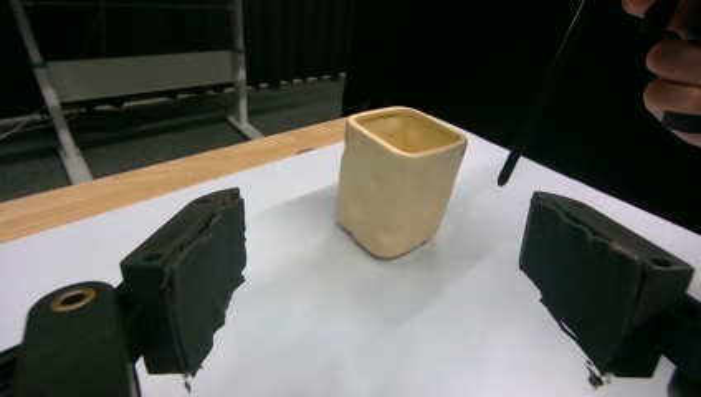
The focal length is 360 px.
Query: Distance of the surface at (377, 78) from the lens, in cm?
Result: Roughly 142.4 centimetres.
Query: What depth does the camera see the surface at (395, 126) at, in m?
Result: Looks like 0.343 metres.
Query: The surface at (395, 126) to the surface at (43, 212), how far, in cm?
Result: 35.5 centimetres or so.
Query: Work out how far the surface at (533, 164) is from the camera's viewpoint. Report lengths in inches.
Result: I'd estimate 20.7 inches.
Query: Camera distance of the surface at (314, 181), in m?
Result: 0.421 metres, roughly.
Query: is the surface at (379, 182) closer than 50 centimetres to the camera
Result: yes
